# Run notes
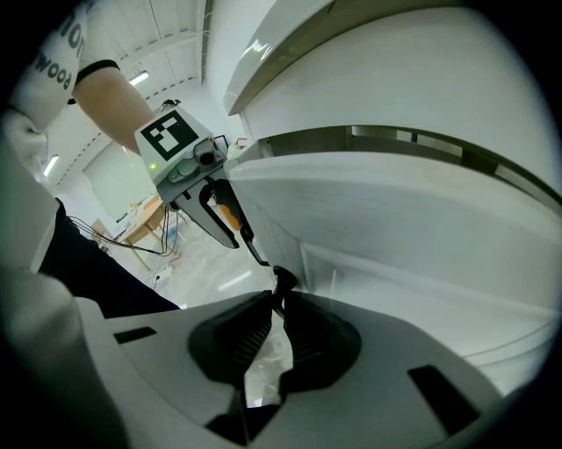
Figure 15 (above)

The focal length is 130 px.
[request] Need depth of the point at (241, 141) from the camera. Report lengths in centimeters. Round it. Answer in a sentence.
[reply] From the viewpoint of this photo, the point at (241, 141) is 82 centimeters away.
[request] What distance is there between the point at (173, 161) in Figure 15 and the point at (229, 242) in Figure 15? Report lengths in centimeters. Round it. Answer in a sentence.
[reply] The distance of the point at (173, 161) in Figure 15 from the point at (229, 242) in Figure 15 is about 12 centimeters.
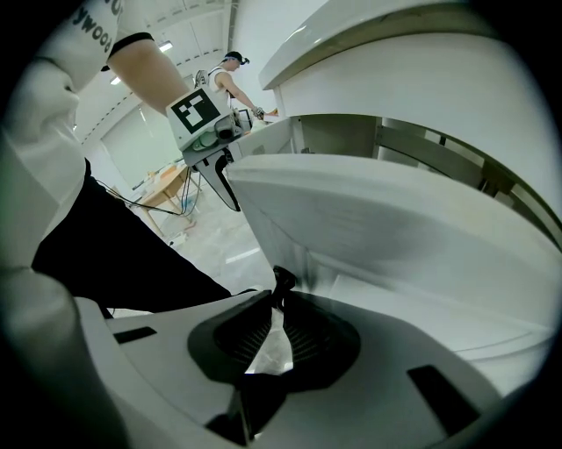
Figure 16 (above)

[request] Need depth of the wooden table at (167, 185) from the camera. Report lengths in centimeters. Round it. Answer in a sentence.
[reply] Along the camera's viewing axis, the wooden table at (167, 185) is 101 centimeters out.
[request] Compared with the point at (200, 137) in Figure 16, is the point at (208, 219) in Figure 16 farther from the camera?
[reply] yes
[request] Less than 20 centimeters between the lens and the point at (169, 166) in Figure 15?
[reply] yes
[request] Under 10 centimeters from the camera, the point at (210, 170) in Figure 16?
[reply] no
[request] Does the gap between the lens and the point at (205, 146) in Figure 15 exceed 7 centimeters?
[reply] yes
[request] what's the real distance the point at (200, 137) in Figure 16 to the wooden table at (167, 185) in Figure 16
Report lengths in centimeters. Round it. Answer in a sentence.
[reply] From the point at (200, 137) in Figure 16 to the wooden table at (167, 185) in Figure 16 it is 131 centimeters.
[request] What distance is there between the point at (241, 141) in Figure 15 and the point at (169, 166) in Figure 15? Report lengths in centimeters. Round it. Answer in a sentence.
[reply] Between the point at (241, 141) in Figure 15 and the point at (169, 166) in Figure 15, the distance is 89 centimeters.
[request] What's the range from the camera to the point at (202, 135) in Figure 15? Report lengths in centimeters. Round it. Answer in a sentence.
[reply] The distance from the camera to the point at (202, 135) in Figure 15 comes out to 13 centimeters.
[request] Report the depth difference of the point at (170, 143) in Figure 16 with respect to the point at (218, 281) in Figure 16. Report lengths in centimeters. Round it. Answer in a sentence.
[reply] The extra depth of the point at (170, 143) in Figure 16 over the point at (218, 281) in Figure 16 is 187 centimeters.
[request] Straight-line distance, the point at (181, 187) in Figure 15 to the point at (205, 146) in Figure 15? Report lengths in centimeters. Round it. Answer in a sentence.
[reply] The point at (205, 146) in Figure 15 lies at a distance from the point at (181, 187) in Figure 15 of about 6 centimeters.
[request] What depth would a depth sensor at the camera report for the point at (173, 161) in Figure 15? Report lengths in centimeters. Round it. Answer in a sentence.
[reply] The camera is separated from the point at (173, 161) in Figure 15 by 12 centimeters.
